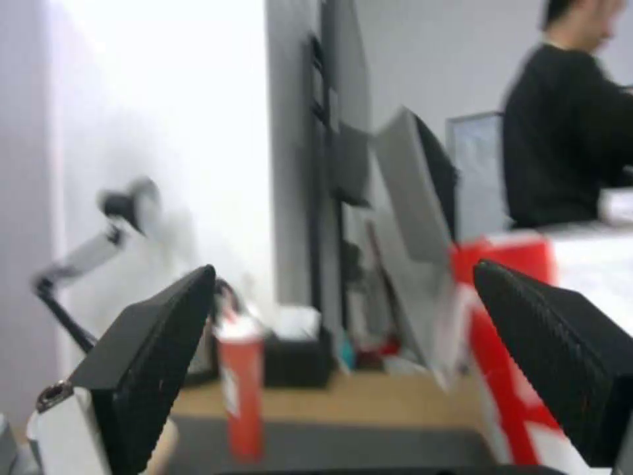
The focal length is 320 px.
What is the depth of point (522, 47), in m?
2.845
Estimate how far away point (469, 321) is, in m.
0.443
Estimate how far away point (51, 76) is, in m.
1.159
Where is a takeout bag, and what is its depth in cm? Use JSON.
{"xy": [496, 366], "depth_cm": 41.0}
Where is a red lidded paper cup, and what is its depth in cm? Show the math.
Pixel: (241, 386)
Edge pixels: (223, 385), (262, 385)
Apparent size = 262 − 223 = 39 px
True size ≈ 7.2 cm
Depth = focal length × true size / apparent size = 320 × 7.2 / 39 = 59.1 cm
